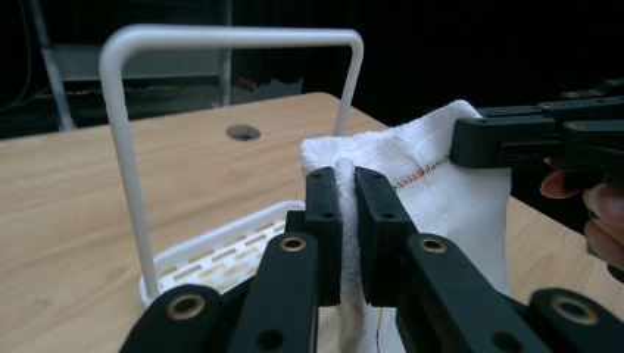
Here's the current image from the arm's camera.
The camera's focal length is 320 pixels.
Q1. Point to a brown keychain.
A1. not in this picture

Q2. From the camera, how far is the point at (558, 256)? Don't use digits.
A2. thirty-seven centimetres

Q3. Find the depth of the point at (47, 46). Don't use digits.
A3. one hundred twenty-one centimetres

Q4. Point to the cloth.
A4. (442, 183)

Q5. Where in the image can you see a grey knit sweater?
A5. not found

